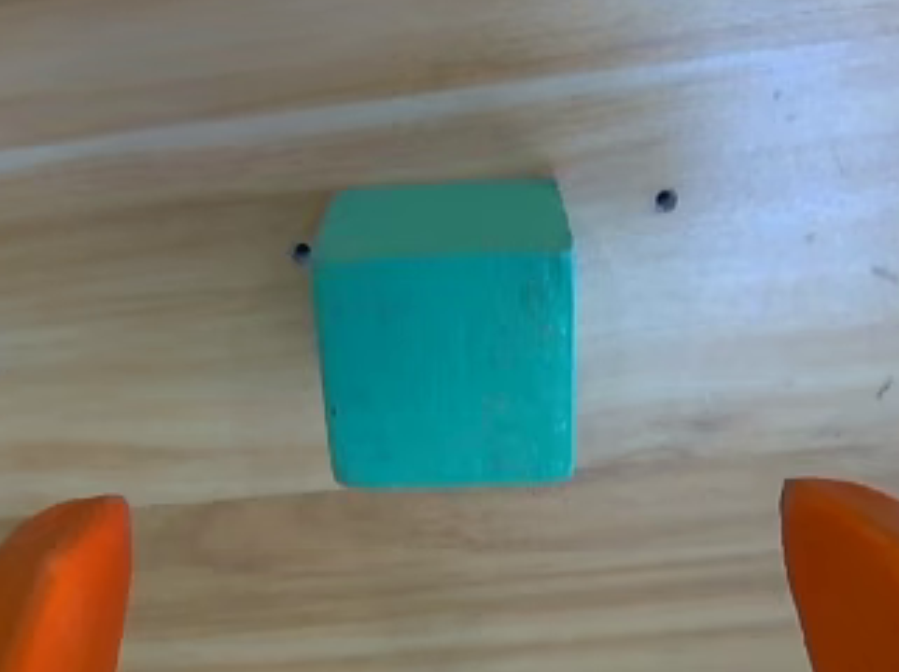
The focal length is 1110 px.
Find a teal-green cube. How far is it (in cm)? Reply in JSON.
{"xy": [449, 334], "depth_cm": 16.9}
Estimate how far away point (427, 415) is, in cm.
17.6
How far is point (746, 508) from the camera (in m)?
0.229
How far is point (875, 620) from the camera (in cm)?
11.2
